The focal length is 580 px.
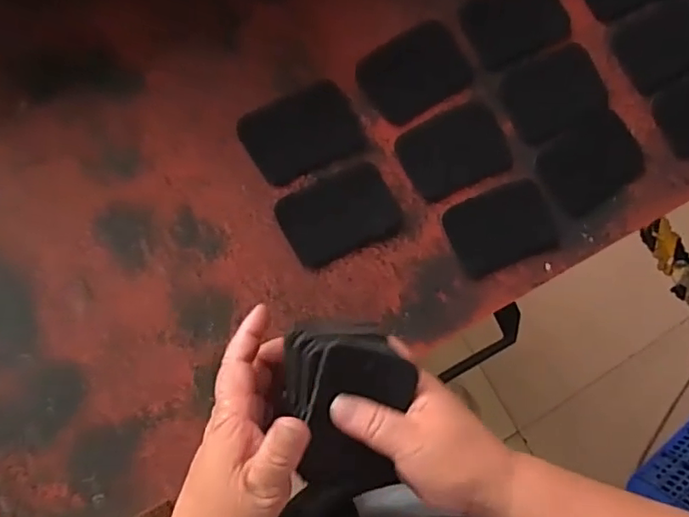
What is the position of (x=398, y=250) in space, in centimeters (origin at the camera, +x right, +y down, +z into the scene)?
(4.7, -0.7, 47.1)

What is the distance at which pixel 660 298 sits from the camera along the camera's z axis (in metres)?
1.222

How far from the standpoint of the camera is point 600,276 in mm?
1241

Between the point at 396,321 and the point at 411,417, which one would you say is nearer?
the point at 411,417

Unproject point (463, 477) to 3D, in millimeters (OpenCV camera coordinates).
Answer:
(72, 129, 332)

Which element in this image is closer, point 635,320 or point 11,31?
point 11,31

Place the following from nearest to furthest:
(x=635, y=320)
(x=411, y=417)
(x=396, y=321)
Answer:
1. (x=411, y=417)
2. (x=396, y=321)
3. (x=635, y=320)

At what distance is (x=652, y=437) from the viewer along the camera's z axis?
46.82 inches

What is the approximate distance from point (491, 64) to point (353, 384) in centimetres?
29.7

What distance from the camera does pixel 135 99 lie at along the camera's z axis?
0.494 m

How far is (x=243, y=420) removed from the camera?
34.8 cm

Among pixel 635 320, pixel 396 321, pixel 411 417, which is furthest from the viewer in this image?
pixel 635 320

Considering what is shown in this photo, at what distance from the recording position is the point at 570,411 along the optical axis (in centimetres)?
121.9

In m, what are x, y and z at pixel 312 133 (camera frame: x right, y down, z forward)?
(-0.022, -0.100, 0.479)

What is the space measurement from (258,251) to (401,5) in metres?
0.236

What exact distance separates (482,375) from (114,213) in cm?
91.2

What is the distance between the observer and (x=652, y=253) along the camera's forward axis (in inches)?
48.11

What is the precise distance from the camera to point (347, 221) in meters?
0.475

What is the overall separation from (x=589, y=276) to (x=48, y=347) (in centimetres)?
108.8

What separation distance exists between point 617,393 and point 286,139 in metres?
1.065

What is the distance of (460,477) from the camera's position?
0.332 metres

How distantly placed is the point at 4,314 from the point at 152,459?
0.509ft

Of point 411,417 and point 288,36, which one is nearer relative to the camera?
point 411,417
